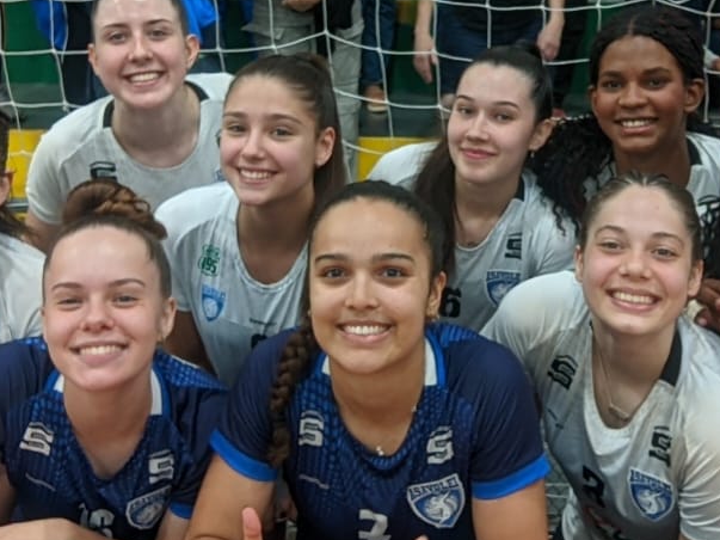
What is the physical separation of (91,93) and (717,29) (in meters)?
2.21

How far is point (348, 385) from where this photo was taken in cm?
204

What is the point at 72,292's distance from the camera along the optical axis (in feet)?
6.95

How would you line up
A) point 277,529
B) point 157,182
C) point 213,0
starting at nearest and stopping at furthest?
point 277,529, point 157,182, point 213,0

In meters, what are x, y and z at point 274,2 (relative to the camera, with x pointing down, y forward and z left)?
(-1.01, 4.68, 0.32)

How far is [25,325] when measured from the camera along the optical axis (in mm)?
2457

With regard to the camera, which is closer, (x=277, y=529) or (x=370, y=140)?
(x=277, y=529)

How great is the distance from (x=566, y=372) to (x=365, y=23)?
10.4 feet

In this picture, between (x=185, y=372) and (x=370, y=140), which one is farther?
(x=370, y=140)

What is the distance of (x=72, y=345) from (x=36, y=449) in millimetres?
218

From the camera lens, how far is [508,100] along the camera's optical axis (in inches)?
101

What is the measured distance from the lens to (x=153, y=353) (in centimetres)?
218

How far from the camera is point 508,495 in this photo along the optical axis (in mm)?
2003

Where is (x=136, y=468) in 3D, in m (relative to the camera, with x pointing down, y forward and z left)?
(0.34, 2.19, 0.38)

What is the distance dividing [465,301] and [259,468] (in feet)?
2.56

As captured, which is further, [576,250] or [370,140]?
[370,140]

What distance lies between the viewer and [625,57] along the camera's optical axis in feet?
8.72

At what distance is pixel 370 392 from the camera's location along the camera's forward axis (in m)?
2.02

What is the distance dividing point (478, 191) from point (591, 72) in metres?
0.40

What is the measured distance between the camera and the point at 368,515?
2.10 meters

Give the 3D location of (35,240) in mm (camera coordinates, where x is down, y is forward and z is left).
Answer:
(-69, 2866, 734)

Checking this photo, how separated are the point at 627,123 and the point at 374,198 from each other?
831 millimetres

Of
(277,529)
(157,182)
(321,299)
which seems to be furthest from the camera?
(157,182)
